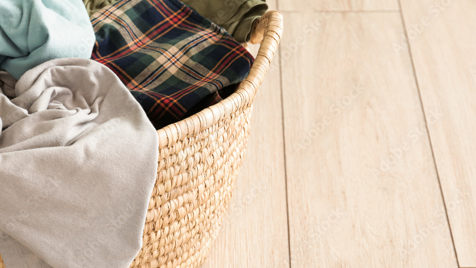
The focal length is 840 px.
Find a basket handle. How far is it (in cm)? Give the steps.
Location: (264, 54)
Edges: (245, 108), (274, 11)
Apparent size = sqrt((274 - 245)^2 + (108 - 11)^2) = 101 px
Real size: about 14.9 cm
Depth = focal length * real size / apparent size = 840 * 14.9 / 101 = 123.9 cm
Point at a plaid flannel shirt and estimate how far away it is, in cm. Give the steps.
Location: (167, 55)
Edges: (92, 15), (232, 89)
Apparent size = sqrt((232 - 92)^2 + (89 - 15)^2) = 158 px
Real size: about 23.2 cm
Depth = focal length * real size / apparent size = 840 * 23.2 / 158 = 123.3 cm
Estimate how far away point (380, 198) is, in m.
1.470
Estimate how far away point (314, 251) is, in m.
1.389
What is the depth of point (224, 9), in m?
1.329
